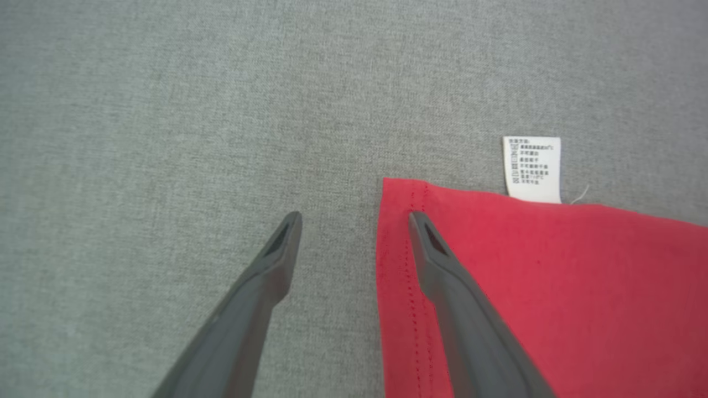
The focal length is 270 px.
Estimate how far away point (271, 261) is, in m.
0.080
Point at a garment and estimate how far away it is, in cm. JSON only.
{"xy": [588, 271], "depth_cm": 10.4}
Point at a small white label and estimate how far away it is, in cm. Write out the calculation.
Pixel: (532, 152)
Edges: (532, 136), (532, 201)
Span in pixels = 201 − 136 = 65 px
True span ≈ 2.9 cm
Distance = focal length × true span ÷ span in pixels = 270 × 2.9 ÷ 65 = 12.0 cm
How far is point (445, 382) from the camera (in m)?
0.098
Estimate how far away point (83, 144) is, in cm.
11.7
